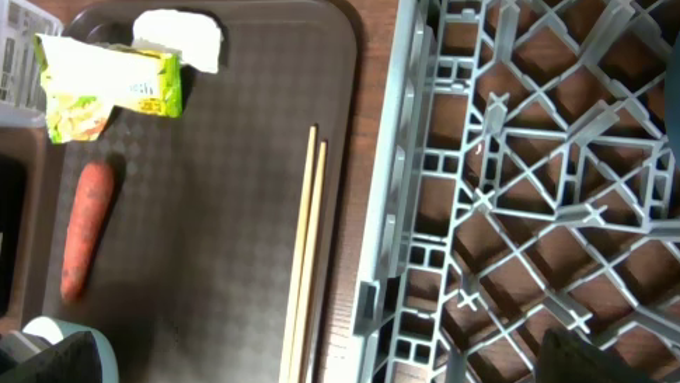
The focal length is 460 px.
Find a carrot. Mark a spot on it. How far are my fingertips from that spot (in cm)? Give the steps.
Where the fingertips would meet: at (322, 370), depth ≈ 9.5 cm
Carrot: at (96, 184), depth ≈ 40.1 cm
Forward = object depth - fingertip depth = 40.1 - 9.5 = 30.6 cm
Right of the fingertips ≈ -20.2 cm
Down from the fingertips ≈ -5.1 cm
Straight-line distance = √(forward² + right² + down²) = √(30.6² + (-20.2)² + (-5.1)²) = 37.0 cm
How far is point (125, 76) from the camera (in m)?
0.38
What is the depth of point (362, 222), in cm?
34.8
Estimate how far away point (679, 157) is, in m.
0.24
